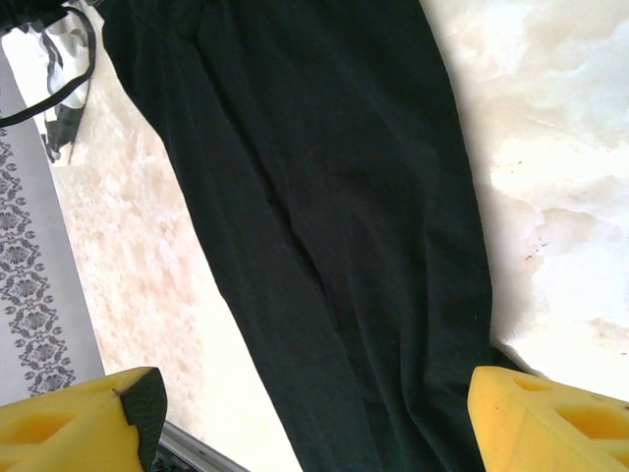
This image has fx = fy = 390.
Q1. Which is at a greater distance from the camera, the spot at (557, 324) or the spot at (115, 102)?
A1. the spot at (115, 102)

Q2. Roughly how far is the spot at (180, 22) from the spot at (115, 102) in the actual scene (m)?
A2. 0.177 metres

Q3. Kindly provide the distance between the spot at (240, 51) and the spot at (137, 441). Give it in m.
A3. 0.239 metres

